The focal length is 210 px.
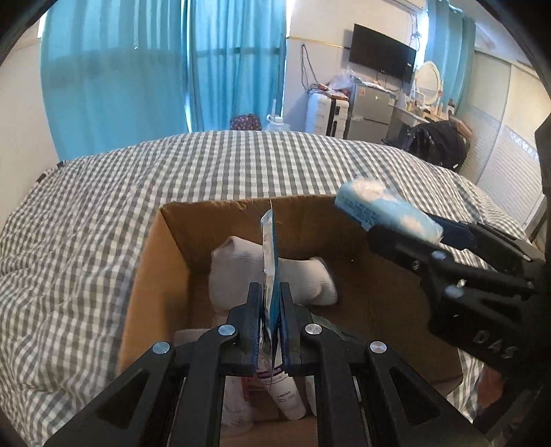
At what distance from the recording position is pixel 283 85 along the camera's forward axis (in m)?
1.573

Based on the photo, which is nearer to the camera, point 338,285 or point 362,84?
point 338,285

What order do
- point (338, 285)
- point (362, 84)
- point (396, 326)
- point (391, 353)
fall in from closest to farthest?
point (391, 353)
point (396, 326)
point (338, 285)
point (362, 84)

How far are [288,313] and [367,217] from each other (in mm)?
80

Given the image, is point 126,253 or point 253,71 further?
point 253,71

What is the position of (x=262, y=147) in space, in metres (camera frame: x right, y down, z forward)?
(-0.009, -0.171, 0.387)

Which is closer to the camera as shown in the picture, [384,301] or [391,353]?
[391,353]

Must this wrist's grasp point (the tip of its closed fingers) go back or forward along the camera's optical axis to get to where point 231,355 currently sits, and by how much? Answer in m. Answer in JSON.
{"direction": "back", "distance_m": 0.064}

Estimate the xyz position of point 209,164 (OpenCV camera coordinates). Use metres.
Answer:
(-0.104, -0.128, 0.355)

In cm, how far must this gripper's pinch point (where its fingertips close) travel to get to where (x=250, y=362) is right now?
6.7

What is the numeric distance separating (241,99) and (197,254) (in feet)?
6.717

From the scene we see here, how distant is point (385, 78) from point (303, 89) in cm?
84.9

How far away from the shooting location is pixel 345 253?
0.235 m

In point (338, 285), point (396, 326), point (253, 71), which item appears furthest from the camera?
point (253, 71)

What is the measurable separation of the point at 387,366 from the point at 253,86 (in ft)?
7.158

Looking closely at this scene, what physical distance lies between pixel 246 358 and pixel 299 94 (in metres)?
2.084

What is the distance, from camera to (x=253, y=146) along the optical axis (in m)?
0.391

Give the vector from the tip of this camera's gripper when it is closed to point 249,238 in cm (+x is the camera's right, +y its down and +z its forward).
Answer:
(-1.6, -3.2, 6.5)

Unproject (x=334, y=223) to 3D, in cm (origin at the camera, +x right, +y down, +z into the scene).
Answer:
(6.5, -1.2, 19.8)

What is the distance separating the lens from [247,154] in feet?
1.222

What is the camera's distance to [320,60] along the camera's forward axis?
53.57 inches

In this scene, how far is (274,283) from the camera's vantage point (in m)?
0.098

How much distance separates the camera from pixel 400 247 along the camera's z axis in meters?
0.093

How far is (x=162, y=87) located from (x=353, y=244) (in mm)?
1570

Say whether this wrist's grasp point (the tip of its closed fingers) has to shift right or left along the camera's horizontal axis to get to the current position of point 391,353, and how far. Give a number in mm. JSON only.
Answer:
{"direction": "right", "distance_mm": 45}

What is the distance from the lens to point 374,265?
20.5 centimetres

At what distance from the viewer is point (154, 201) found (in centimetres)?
29.3
